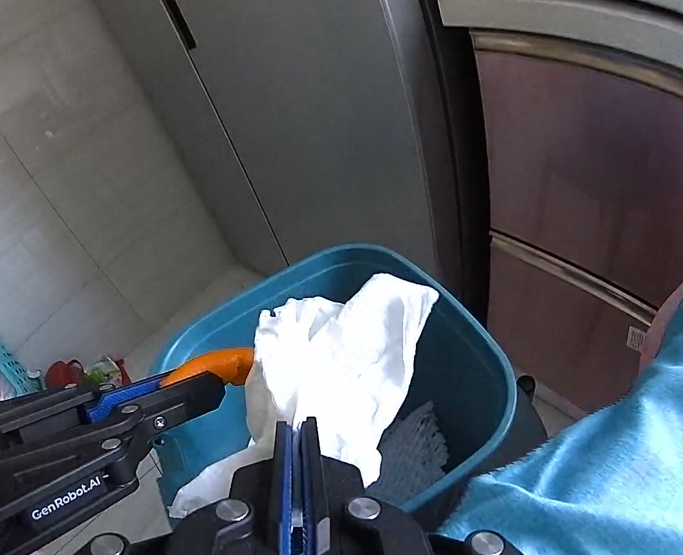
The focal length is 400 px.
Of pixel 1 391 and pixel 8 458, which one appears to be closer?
pixel 8 458

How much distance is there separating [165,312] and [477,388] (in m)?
1.306

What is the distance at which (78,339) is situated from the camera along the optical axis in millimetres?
1101

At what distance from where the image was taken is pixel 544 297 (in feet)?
1.973

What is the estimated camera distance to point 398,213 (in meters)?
0.628

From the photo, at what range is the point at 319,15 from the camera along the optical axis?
443 mm

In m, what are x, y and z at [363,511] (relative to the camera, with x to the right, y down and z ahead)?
(0.006, 0.048, 0.072)

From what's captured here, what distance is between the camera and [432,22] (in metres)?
0.427

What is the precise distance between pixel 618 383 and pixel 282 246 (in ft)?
2.778

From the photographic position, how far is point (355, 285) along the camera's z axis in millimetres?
308

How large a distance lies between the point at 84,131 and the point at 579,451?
124.9cm

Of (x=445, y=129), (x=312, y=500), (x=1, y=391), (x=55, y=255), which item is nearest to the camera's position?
(x=312, y=500)

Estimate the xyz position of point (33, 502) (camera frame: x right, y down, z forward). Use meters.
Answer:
(-0.085, 0.060, 0.072)

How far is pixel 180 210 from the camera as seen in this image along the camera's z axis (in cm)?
123.0

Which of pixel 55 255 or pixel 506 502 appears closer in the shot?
pixel 506 502

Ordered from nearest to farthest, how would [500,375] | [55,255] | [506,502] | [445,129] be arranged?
[506,502]
[500,375]
[445,129]
[55,255]

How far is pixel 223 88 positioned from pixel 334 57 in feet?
1.087

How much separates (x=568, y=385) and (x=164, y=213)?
121.7 centimetres

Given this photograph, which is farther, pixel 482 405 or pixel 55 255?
pixel 55 255

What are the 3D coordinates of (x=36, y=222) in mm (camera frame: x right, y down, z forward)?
(-870, -196, 902)

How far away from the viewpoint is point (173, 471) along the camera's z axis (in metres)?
0.189

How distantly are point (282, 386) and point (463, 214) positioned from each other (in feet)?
1.832

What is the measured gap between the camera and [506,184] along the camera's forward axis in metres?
0.543
